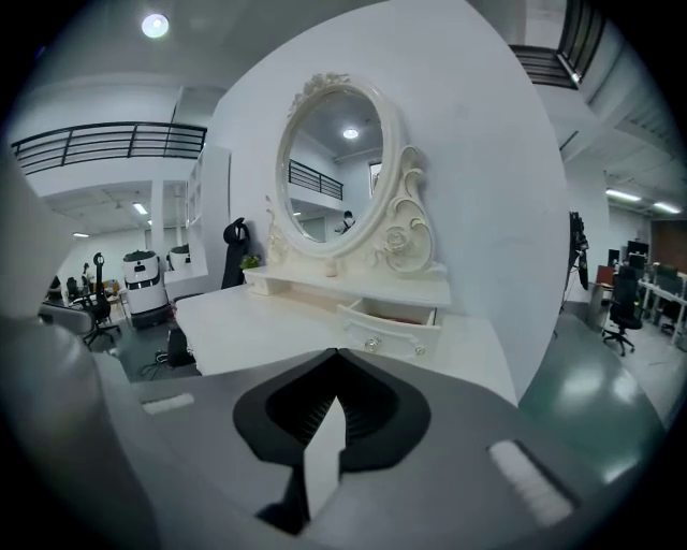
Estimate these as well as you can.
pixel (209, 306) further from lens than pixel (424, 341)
yes
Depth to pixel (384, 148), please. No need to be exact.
0.35 m
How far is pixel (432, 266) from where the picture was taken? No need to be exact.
0.35 m
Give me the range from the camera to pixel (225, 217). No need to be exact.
1.20 m
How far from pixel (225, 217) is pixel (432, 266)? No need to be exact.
1.55 m
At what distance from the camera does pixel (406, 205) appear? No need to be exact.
0.35 m
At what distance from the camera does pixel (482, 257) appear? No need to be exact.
0.30 m
